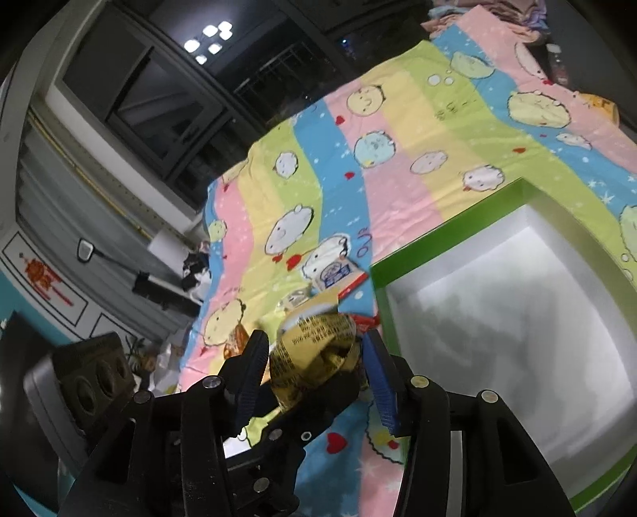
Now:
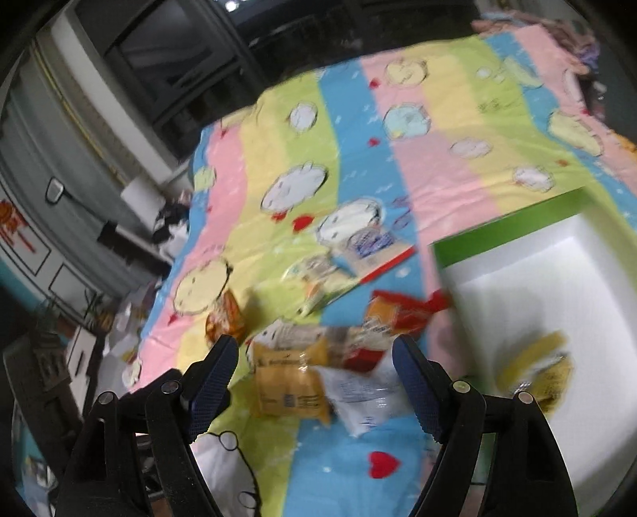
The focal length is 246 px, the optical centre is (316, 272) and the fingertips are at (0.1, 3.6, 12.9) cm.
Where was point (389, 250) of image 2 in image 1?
[347, 278]
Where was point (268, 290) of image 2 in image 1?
[269, 321]
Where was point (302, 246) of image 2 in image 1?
[292, 282]
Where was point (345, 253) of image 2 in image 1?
[318, 284]
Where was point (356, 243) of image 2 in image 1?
[325, 276]
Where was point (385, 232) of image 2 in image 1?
[346, 263]
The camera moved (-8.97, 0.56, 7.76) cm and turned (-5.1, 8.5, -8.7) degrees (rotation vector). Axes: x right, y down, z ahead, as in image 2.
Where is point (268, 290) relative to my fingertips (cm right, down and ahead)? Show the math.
Match in image 1: (269, 321)
Lens distortion: small
Corrected for the turn = (269, 321) rotated by (5.1, -8.5, 8.7) degrees = (225, 290)
Shift in x = 225 − 268 = -43 px
Pixels from centre = 225 − 316 = -91 px
Depth = (focal length × move right − pixels from centre × move ahead) / shift = (246 × (-8.97) − (-91) × 7.76) / (-43) = (-2206.62 − (-706.16)) / (-43) = -1500.46 / (-43) = 34.9 cm
Right of the camera ≈ -7.0 cm
Down from the camera ≈ 2.7 cm
Offset = (right, down, depth) − fingertips = (-7.0, 2.7, 34.9) − (0.1, 3.6, 12.9) = (-7.1, -0.9, 22.0) cm
Between the fingers? no
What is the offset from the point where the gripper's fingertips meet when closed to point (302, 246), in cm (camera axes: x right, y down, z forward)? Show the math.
Match in image 1: (292, 282)
Lens distortion: small
Corrected for the turn = (292, 282) rotated by (5.1, -8.5, 8.7) degrees = (255, 253)
Shift in x = 255 − 302 = -47 px
Pixels from centre = 255 − 316 = -61 px
Depth = (focal length × move right − pixels from centre × move ahead) / shift = (246 × (-8.97) − (-61) × 7.76) / (-47) = (-2206.62 − (-473.36)) / (-47) = -1733.26 / (-47) = 36.9 cm
Right of the camera = (x − centre x) × depth / focal length = (302 − 316) × 36.9 / 246 = -2.1 cm
Down from the camera = (y − centre y) × depth / focal length = (246 − 272) × 36.9 / 246 = -3.9 cm
Offset = (right, down, depth) − fingertips = (-2.1, -3.9, 36.9) − (0.1, 3.6, 12.9) = (-2.2, -7.5, 24.0) cm
Between the fingers? no
